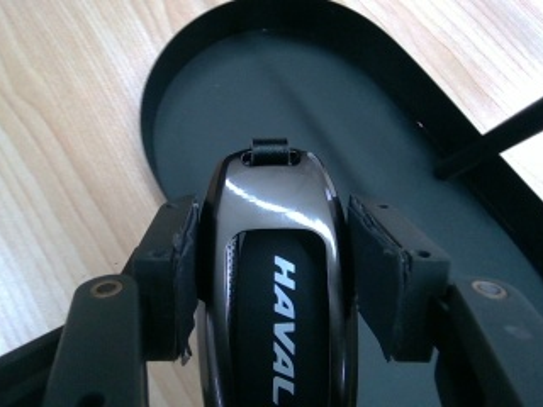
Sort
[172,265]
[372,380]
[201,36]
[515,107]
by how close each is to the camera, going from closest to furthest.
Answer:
[172,265]
[372,380]
[201,36]
[515,107]

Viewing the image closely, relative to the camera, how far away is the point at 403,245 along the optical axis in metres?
0.075

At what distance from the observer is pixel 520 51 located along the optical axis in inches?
9.99

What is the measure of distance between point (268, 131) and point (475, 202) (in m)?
0.127

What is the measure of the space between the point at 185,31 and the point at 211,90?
0.119 ft

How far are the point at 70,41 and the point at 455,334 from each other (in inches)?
10.15

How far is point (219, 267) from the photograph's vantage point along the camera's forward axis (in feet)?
0.281

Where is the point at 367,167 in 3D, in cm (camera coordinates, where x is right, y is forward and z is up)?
(5.6, 22.1, 2.1)

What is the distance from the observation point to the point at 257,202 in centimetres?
9.1

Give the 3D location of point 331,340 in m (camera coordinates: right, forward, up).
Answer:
(0.013, 0.084, -0.031)

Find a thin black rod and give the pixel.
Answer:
[526,124]

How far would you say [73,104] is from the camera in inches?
8.42

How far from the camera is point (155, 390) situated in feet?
0.594

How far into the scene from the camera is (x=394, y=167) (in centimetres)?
22.3

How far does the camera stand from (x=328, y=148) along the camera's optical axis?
0.222 m

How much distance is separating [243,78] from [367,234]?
171 mm

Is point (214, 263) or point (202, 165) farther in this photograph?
point (202, 165)

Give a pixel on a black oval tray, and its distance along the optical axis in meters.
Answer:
(392, 128), 0.229 meters

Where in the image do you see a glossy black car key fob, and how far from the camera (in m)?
[274,255], 0.086 m

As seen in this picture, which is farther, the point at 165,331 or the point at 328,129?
the point at 328,129
